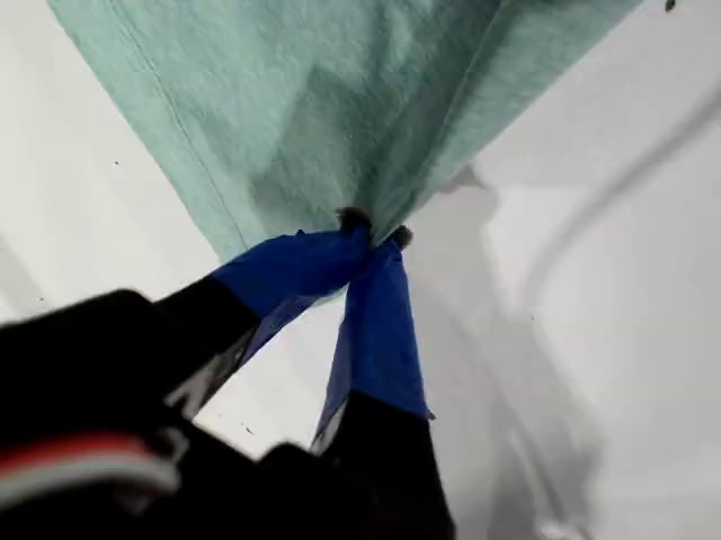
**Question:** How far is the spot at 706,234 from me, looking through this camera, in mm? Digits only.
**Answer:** 146

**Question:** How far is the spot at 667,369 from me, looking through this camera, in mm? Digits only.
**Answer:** 168

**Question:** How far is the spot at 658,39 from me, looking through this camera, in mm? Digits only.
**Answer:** 130

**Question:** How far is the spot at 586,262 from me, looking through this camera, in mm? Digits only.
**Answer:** 162

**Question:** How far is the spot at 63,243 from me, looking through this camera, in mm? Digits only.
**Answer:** 254

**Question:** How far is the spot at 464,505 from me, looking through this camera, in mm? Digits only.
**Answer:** 230

